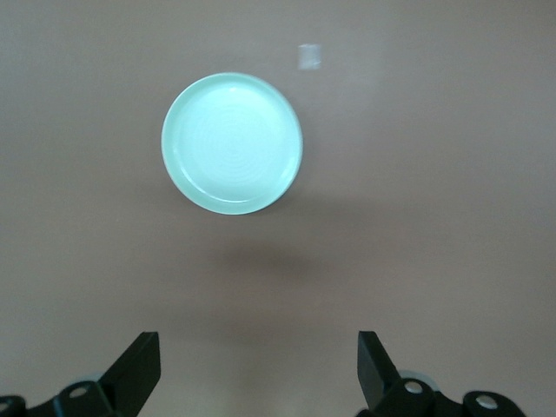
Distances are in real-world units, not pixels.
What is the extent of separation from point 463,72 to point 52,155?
56.6 cm

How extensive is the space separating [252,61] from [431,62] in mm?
230

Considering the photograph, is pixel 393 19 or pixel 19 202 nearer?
pixel 393 19

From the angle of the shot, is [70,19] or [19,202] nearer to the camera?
[70,19]

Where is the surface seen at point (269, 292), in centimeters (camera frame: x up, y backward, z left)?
(-12.2, -51.2, 1.7)

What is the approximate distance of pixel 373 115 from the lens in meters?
0.447

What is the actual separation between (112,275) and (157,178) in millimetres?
171

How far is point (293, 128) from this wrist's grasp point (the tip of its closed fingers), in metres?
0.330

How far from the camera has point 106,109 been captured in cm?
45.1

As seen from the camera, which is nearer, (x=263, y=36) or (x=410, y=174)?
(x=263, y=36)

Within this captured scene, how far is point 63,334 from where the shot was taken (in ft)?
1.761

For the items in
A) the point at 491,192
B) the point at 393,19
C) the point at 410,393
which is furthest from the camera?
the point at 491,192

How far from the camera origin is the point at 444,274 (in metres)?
0.501

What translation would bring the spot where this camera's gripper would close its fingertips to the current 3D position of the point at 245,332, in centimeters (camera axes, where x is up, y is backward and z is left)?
(-12.7, -36.6, 4.5)

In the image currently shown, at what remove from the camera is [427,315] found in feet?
1.698

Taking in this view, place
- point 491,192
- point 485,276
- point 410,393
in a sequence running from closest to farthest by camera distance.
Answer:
point 410,393 → point 491,192 → point 485,276

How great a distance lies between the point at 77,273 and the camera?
0.510 m

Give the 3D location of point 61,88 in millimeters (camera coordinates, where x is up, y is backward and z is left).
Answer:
(166, -445, 293)

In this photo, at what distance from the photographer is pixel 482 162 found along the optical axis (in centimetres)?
45.9

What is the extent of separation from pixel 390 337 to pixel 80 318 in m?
0.492

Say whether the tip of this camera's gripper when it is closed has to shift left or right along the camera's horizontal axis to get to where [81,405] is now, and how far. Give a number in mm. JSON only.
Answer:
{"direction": "left", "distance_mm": 48}

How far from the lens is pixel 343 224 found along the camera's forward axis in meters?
0.485

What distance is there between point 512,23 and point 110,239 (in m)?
0.613

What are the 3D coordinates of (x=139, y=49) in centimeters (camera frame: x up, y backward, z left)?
(21.0, -43.2, 18.3)

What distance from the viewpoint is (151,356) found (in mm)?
142

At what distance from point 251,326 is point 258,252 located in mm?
124

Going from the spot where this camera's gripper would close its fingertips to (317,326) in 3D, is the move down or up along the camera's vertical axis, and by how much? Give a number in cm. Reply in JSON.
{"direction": "down", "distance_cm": 11.6}
